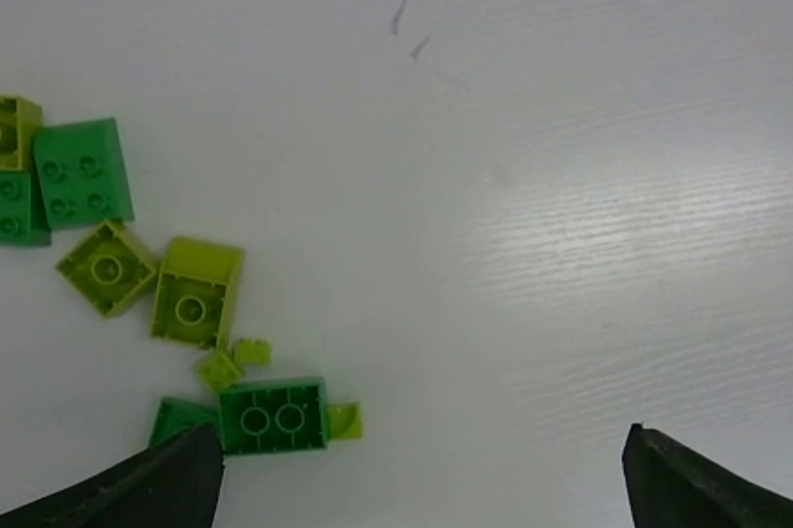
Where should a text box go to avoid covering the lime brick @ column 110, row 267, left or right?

Right

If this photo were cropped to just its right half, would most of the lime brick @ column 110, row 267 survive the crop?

No

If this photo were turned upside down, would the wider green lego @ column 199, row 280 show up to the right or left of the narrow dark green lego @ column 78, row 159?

Left

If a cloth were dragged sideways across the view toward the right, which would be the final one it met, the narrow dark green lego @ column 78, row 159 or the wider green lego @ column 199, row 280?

The wider green lego

